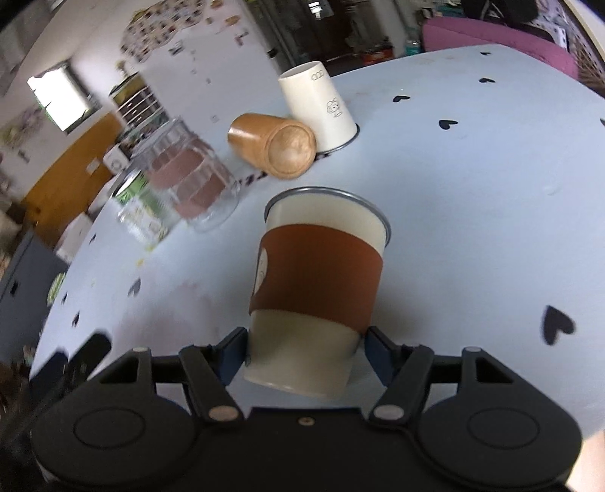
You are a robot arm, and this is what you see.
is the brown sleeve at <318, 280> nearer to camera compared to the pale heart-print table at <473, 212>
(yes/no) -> yes
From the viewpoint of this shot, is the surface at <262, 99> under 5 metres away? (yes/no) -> yes
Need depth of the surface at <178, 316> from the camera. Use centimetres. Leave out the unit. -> 25.0
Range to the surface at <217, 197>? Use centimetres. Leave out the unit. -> 29.6
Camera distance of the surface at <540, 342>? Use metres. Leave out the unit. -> 0.117
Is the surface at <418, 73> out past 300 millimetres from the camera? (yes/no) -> yes
